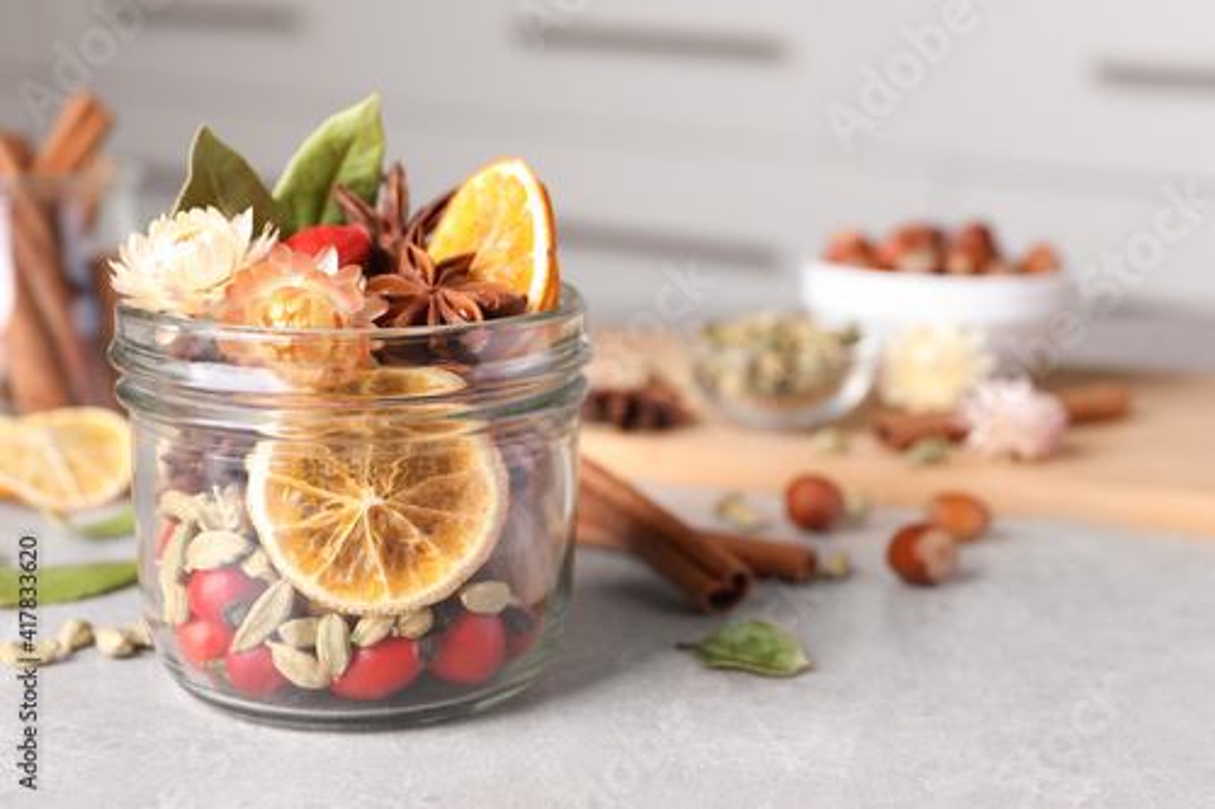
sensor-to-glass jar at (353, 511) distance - 38.6 centimetres
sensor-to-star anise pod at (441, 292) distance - 39.6 centimetres
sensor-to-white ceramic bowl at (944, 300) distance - 65.8 centimetres
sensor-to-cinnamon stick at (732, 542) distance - 50.2 centimetres
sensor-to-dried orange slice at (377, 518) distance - 38.6 centimetres
